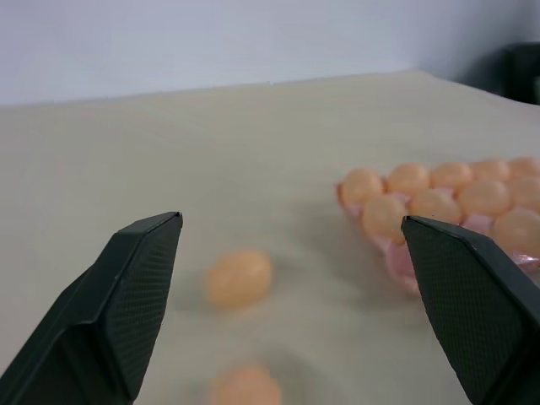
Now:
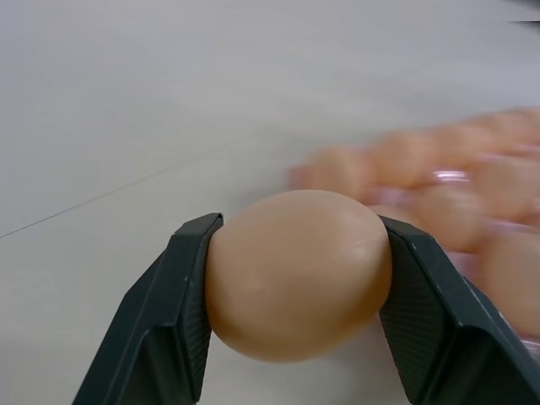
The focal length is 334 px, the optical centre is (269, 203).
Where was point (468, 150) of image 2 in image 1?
[457, 176]
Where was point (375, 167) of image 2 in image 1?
[393, 180]
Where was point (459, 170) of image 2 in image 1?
[450, 187]
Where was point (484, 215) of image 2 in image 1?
[457, 205]
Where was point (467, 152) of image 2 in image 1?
[456, 177]
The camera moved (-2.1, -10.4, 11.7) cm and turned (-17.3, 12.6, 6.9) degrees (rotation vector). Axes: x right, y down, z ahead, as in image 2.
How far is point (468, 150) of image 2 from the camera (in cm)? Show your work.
Match in image 1: (457, 176)
Lens distortion: small
With the camera's turn undone = (457, 176) rotated by (17.3, -12.6, -6.9) degrees = (370, 58)
Disparity in x = 370 - 468 = -98 px
Pixels from centre = 370 - 269 = 101 px
Depth = (focal length × move right - pixels from centre × move ahead) / disparity = (334 × (-2.1) - 101 × 11.7) / (-98) = (-701.4 - 1181.7) / (-98) = -1883.1 / (-98) = 19.2 cm
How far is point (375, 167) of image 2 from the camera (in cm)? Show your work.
Match in image 1: (393, 180)
Lens distortion: small
With the camera's turn undone = (393, 180) rotated by (17.3, -12.6, -6.9) degrees = (310, 66)
Disparity in y = 66 - 167 = -101 px
Pixels from centre = 66 - 203 = -137 px
Depth = (focal length × move down - pixels from centre × move ahead) / disparity = (334 × (-10.4) - (-137) × 11.7) / (-101) = (-3473.6 - (-1602.9)) / (-101) = -1870.7 / (-101) = 18.5 cm
